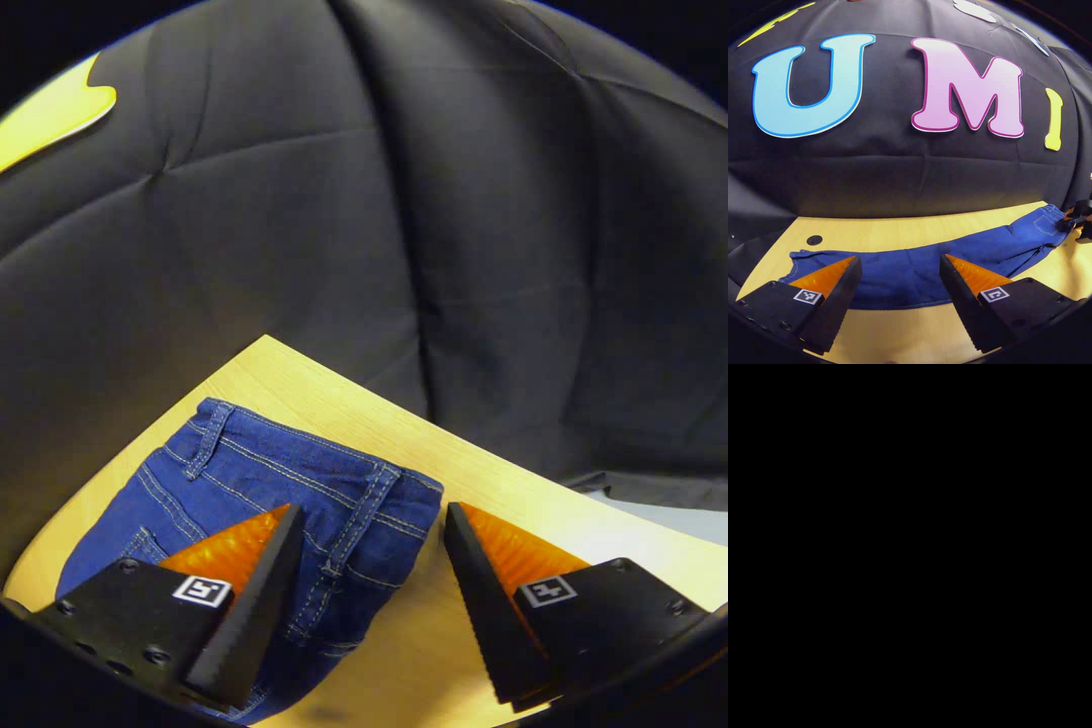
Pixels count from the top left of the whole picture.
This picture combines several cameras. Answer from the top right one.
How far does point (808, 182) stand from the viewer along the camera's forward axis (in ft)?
1.30

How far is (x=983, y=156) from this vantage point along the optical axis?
43.5cm

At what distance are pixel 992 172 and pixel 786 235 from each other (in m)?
0.74

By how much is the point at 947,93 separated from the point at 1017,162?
356 mm

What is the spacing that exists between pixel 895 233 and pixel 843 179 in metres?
0.25

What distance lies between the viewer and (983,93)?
1.104ft

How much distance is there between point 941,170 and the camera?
1.429 feet

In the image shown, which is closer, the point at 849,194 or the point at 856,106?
the point at 856,106

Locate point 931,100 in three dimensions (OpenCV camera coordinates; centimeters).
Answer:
(5.2, -21.5, 33.0)

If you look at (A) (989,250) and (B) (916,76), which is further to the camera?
(A) (989,250)

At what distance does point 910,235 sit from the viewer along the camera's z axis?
0.48 m

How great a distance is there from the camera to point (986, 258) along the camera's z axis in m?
0.37

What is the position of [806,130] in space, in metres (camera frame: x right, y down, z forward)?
(-0.235, -0.136, 0.298)

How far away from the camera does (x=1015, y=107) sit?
366 mm

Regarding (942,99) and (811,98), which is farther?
(942,99)

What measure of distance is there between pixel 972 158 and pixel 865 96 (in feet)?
1.09

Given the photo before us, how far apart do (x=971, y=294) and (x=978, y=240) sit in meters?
0.41

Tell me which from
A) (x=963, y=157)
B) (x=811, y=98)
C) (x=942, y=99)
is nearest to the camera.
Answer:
(x=811, y=98)

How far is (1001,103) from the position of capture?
14.02 inches

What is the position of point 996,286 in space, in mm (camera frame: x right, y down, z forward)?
(62, 80, 78)

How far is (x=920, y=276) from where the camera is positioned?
328mm

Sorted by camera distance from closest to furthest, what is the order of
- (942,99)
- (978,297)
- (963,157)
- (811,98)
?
(978,297), (811,98), (942,99), (963,157)

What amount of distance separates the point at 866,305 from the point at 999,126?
2.007 ft
